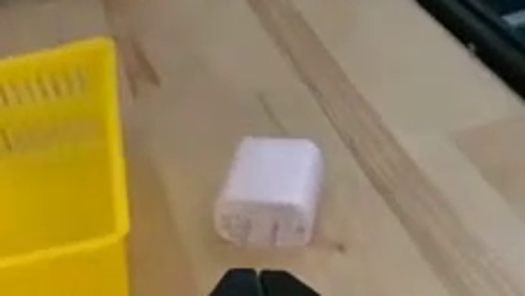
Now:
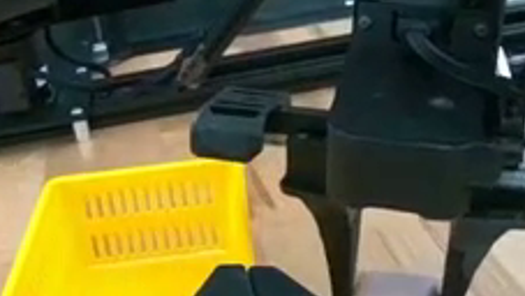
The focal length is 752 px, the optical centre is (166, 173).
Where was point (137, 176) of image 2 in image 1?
[2, 72]
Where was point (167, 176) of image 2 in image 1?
[39, 66]
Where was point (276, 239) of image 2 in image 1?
[159, 120]
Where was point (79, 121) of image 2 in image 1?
out of view
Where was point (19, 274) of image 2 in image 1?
out of view
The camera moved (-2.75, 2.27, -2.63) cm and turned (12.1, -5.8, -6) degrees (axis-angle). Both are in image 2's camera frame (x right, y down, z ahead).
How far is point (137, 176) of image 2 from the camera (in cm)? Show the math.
In image 1: (2, 72)
Lens distortion: small
Without the rotation = (2, 72) rotated by (-12.1, 5.8, 6) degrees = (84, 219)
Shift in x = 84 − 137 = -53 px
Pixels from centre = 84 − 166 = -82 px
Depth = (focal length × move right − pixels from centre × move ahead) / shift = (752 × (-2.75) − (-82) × (-2.63)) / (-53) = (-2068 − 215.66) / (-53) = -2283.66 / (-53) = 43.1 cm
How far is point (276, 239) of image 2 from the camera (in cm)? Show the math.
In image 1: (159, 120)
Lens distortion: small
Without the rotation = (159, 120) rotated by (-12.1, 5.8, 6) degrees = (233, 283)
Shift in y = 283 − 239 = 44 px
Pixels from centre = 283 − 173 = 110 px
Depth = (focal length × move down − pixels from centre × move ahead) / shift = (752 × 2.27 − 110 × (-2.63)) / 44 = (1707.04 − (-289.3)) / 44 = 1996.34 / 44 = 45.4 cm
